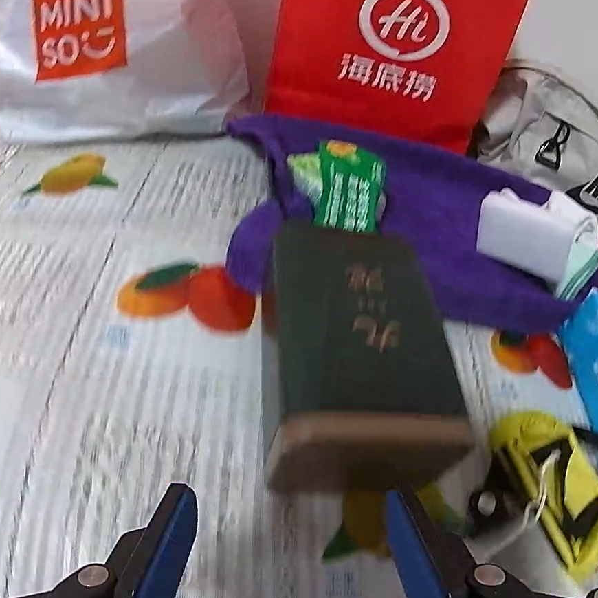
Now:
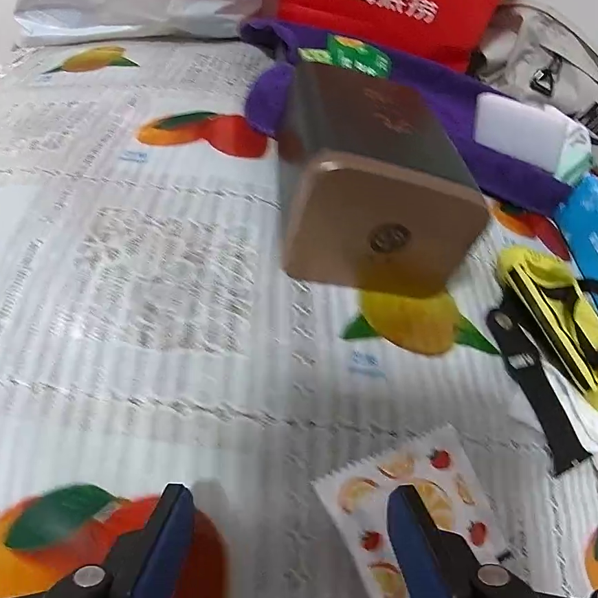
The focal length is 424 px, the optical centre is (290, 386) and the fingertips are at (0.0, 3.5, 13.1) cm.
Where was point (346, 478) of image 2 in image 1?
out of view
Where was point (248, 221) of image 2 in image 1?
[233, 425]
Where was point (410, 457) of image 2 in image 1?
out of view
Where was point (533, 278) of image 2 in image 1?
[524, 449]
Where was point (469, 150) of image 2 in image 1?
[469, 281]
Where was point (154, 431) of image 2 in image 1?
out of view
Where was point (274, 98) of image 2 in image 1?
[257, 255]
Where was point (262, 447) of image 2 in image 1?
out of view
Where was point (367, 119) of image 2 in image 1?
[349, 330]
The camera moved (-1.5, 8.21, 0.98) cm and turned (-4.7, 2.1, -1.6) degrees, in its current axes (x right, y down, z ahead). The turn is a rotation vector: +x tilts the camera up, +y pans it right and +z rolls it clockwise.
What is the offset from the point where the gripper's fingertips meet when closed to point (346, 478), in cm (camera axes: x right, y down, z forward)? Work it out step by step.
In image 1: out of view, so can't triangulate
Estimated depth ≈ 14.5 cm
Right of the camera = (x - centre x) × depth / focal length = (346 - 290) × 14.5 / 424 = 1.9 cm
Down from the camera = (y - centre y) × depth / focal length = (478 - 386) × 14.5 / 424 = 3.1 cm
From the fingertips = (right, down, depth) - fingertips = (1.9, 3.1, 14.5) - (0.0, 3.5, 13.1) = (1.9, -0.4, 1.4) cm
Between the fingers? maybe
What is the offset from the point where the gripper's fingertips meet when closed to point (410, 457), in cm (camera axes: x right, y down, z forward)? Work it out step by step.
In image 1: out of view, so can't triangulate
Estimated depth ≈ 15.5 cm
Right of the camera ≈ 4.6 cm
Down from the camera ≈ 2.7 cm
From the fingertips = (right, down, depth) - fingertips = (4.6, 2.7, 15.5) - (0.0, 3.5, 13.1) = (4.6, -0.8, 2.4) cm
Between the fingers? no
